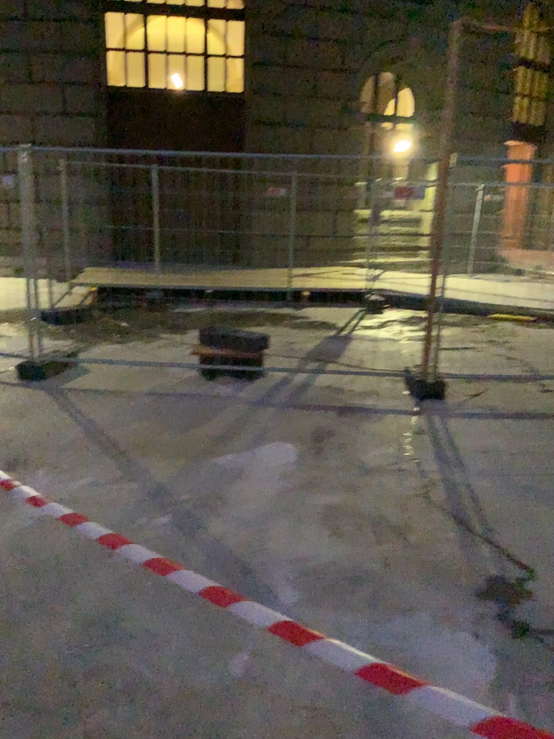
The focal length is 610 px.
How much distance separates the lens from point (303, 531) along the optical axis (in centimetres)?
298

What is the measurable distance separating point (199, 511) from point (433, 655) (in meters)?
1.39

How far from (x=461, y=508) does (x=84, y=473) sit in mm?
2094

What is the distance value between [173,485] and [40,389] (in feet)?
6.63

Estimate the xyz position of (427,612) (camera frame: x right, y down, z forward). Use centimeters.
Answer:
(59, 97, 238)

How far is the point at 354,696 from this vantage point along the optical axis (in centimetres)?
191

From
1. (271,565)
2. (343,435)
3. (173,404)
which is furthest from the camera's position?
(173,404)

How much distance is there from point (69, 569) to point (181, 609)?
551 mm

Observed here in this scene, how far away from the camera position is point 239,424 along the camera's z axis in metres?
4.42

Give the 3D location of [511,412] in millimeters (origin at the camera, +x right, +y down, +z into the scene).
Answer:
(1830, 401, 4781)

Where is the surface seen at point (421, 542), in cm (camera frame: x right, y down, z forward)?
(69, 86, 290)

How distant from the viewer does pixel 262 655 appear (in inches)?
84.9

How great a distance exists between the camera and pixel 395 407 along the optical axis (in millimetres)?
4848

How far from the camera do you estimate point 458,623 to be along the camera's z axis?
2.32 metres

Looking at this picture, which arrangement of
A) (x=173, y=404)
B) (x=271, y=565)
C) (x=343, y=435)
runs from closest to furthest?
1. (x=271, y=565)
2. (x=343, y=435)
3. (x=173, y=404)

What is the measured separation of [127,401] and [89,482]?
4.74 feet

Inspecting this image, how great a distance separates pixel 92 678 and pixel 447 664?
3.89 feet

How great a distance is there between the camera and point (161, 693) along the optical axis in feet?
6.36

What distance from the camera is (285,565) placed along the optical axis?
2.67 metres

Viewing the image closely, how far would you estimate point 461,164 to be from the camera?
4.86 meters

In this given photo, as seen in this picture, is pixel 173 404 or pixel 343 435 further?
pixel 173 404

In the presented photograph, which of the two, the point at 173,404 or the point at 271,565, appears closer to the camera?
the point at 271,565
